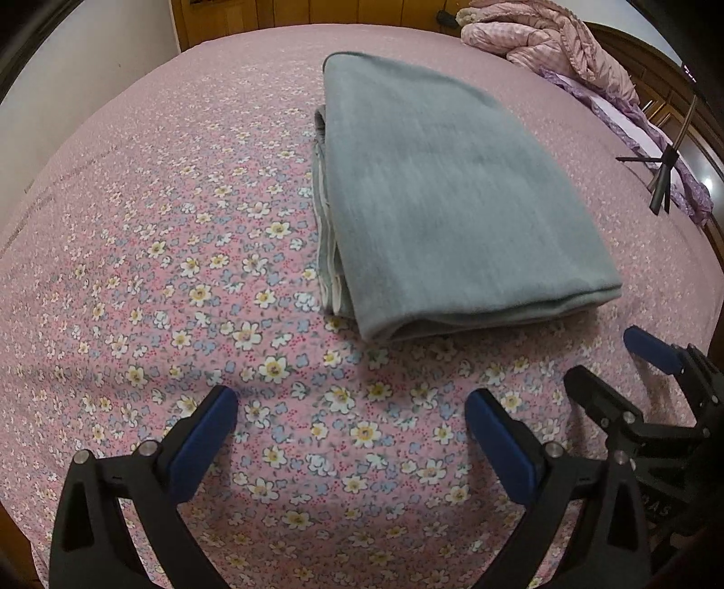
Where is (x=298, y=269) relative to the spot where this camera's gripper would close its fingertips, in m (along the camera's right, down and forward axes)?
(-0.025, -0.054, 0.004)

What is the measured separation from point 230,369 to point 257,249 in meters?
0.064

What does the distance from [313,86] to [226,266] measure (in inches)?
10.91

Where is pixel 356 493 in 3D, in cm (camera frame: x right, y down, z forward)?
(0.3, 7.6, 9.7)

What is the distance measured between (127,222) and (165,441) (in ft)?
0.575

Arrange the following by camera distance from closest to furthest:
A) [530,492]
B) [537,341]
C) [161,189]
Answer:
[530,492] → [537,341] → [161,189]

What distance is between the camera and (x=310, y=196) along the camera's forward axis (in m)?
0.160

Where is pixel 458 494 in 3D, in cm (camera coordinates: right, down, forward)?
(4.8, 8.2, 9.7)

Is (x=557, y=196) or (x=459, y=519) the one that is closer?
(x=459, y=519)

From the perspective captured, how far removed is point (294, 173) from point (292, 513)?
0.195m

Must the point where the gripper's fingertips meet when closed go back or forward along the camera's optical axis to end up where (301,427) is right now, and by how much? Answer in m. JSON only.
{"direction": "back", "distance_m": 0.022}

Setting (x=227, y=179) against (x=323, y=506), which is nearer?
(x=323, y=506)

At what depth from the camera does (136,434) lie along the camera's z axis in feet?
0.322

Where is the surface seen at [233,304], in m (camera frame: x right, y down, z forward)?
(-0.056, -0.002, 0.125)

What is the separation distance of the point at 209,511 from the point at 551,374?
185 mm

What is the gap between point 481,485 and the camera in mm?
98

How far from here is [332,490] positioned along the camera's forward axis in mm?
97

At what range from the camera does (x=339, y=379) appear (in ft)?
0.381

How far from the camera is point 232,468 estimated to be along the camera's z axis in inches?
3.87

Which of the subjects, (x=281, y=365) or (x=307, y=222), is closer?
(x=281, y=365)

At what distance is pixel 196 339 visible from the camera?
118 mm

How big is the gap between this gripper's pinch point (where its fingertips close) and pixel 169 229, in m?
0.146

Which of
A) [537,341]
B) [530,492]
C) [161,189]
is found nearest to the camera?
[530,492]

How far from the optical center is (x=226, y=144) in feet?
0.627

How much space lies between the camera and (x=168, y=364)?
11.3 centimetres

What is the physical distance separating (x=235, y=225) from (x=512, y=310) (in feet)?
0.496

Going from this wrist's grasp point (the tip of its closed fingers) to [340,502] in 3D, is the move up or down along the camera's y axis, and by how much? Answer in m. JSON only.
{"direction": "down", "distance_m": 0.045}
